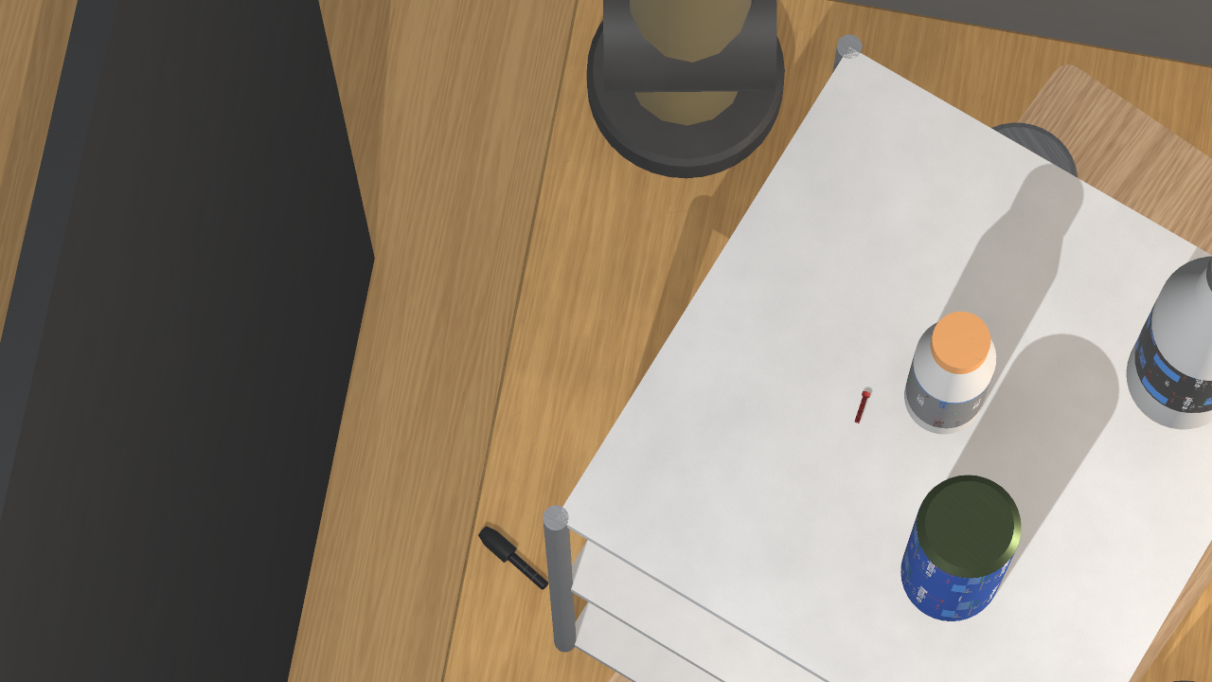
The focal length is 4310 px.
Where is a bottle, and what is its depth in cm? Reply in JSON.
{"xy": [950, 373], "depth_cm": 221.3}
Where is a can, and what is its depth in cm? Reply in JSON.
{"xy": [960, 547], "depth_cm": 216.7}
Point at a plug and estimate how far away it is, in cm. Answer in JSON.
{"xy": [509, 554], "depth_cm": 269.1}
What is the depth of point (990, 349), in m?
2.226
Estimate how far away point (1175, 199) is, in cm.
275.4
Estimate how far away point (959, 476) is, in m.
2.179
